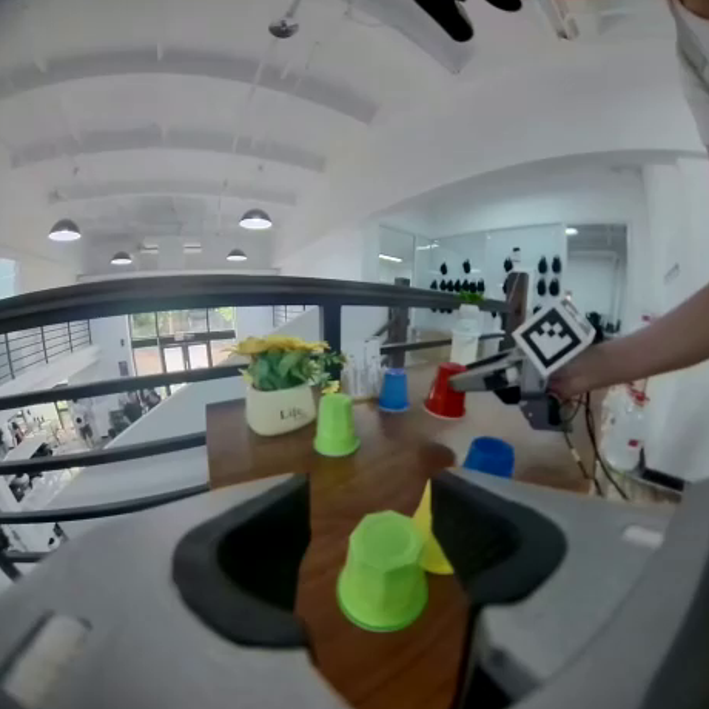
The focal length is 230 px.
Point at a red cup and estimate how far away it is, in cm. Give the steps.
Position in the image: (444, 401)
Edges: (444, 418), (446, 362)
Size in the image = sqrt((446 - 444)**2 + (418 - 362)**2) = 56 px
True size ~ 9.0 cm
Depth = focal length * true size / size in the image = 230 * 9.0 / 56 = 37.0 cm
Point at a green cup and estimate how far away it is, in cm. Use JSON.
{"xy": [379, 566], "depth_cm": 10.5}
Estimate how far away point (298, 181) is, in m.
3.666
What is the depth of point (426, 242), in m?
4.180
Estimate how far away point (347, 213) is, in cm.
312.7
